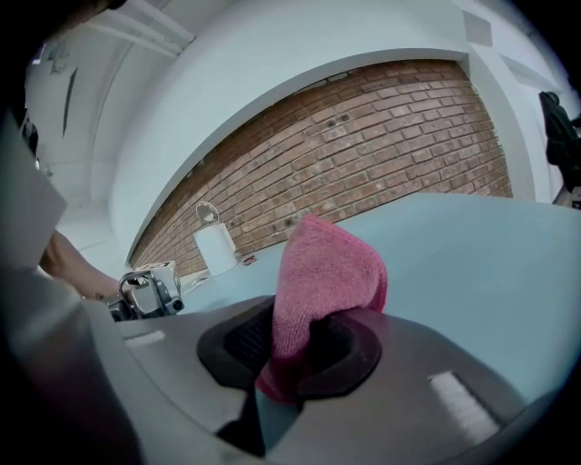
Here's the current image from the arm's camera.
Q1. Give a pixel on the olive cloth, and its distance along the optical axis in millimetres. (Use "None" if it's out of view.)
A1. None

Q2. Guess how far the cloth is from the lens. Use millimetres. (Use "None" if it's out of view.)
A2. 82 mm.

